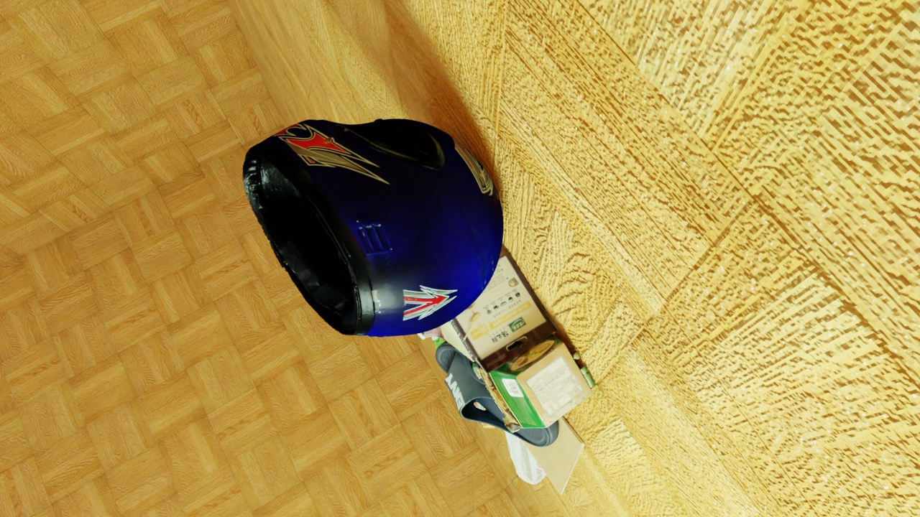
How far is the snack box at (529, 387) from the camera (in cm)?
86.4
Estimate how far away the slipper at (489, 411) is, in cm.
114.1
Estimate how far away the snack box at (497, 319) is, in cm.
87.5
